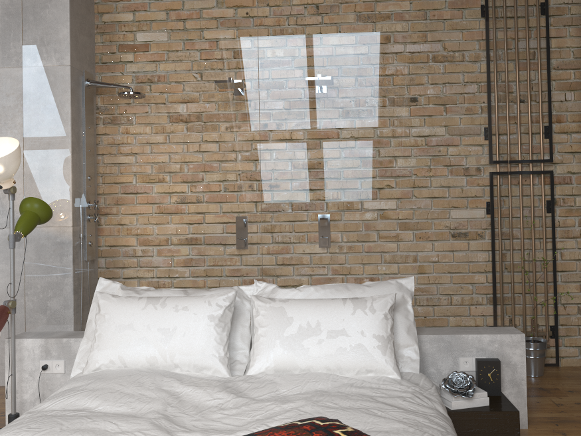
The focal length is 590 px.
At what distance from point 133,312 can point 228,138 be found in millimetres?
1130

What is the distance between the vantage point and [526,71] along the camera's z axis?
4213 millimetres

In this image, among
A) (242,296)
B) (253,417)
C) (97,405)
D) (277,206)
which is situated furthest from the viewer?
(277,206)

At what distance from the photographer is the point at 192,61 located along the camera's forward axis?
135 inches

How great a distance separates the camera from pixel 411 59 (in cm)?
332

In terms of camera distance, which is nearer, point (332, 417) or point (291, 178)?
point (332, 417)

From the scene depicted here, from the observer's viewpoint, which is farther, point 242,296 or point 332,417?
point 242,296

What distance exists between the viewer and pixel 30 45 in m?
3.52

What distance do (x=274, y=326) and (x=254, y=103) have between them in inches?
52.1

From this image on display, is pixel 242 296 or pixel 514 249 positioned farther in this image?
pixel 514 249

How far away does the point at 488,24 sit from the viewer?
329cm

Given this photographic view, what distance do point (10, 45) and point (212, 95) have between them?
178cm

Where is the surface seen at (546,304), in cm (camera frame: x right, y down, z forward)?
(172, 59, 393)

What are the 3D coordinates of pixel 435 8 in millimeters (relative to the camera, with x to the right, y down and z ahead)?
(826, -1193, 3311)

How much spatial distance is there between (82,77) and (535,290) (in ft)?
11.0

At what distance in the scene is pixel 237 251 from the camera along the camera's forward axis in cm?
341

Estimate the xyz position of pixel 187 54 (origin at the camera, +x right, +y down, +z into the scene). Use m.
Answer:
(-0.60, -0.96, 3.44)

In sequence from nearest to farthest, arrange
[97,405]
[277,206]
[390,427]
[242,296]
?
[390,427], [97,405], [242,296], [277,206]

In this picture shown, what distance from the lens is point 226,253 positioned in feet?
11.2

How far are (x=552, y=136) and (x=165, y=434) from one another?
3.41 m

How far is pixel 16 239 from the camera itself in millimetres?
3171

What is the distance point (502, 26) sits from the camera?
3279 mm

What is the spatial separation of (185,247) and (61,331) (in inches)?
34.8
